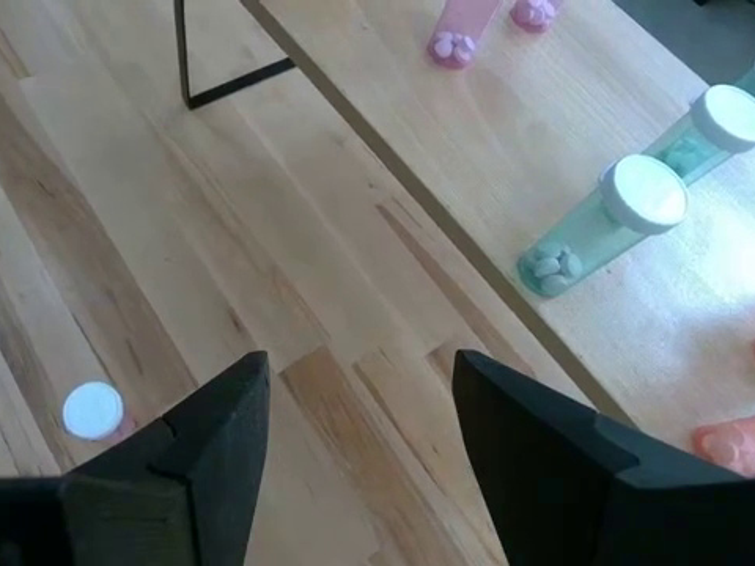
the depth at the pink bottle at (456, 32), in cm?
About 26.1 centimetres.
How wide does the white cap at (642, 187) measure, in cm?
Something like 2.6 centimetres.
